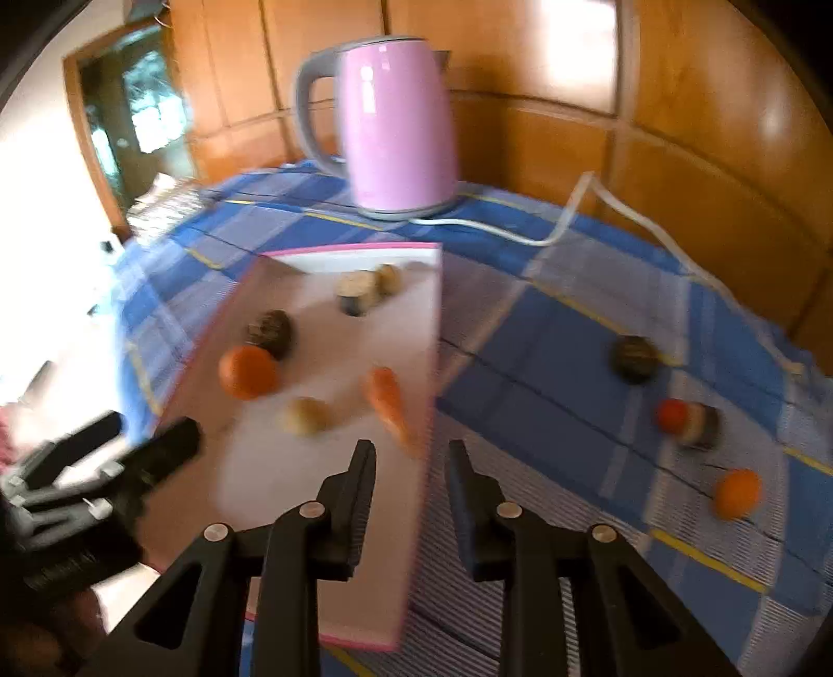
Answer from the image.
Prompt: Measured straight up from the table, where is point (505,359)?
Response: about 0.0 cm

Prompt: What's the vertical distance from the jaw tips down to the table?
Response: about 5.5 cm

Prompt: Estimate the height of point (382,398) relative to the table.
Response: about 2.4 cm

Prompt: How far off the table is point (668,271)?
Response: about 0.0 cm

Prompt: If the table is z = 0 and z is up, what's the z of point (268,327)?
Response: about 3.2 cm

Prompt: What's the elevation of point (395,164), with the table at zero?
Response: about 7.6 cm

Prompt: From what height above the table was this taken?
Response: about 17.9 cm

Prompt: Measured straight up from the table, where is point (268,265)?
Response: about 2.3 cm

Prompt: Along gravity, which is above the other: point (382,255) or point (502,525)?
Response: point (502,525)

